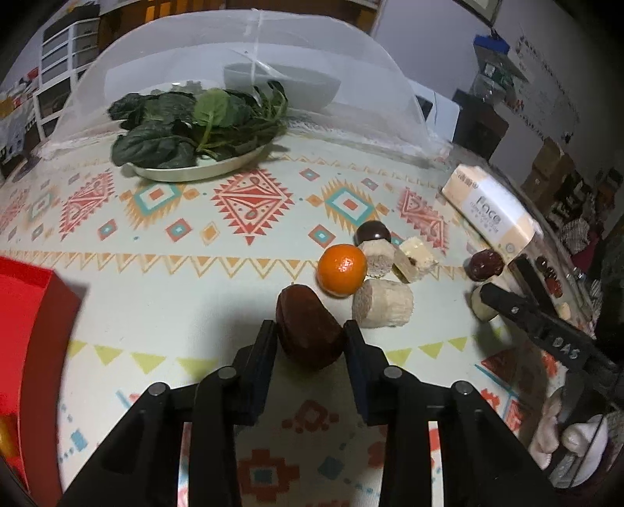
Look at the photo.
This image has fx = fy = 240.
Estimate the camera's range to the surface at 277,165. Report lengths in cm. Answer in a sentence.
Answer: The estimated depth of the surface at 277,165 from the camera is 23.9 cm.
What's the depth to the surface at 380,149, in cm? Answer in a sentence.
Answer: The surface at 380,149 is at a depth of 31.6 cm.
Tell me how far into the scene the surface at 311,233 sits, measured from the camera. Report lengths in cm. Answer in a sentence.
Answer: The surface at 311,233 is at a depth of 18.8 cm.
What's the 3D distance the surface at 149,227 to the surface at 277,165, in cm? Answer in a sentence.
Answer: The surface at 277,165 lies at a distance from the surface at 149,227 of about 14.5 cm.
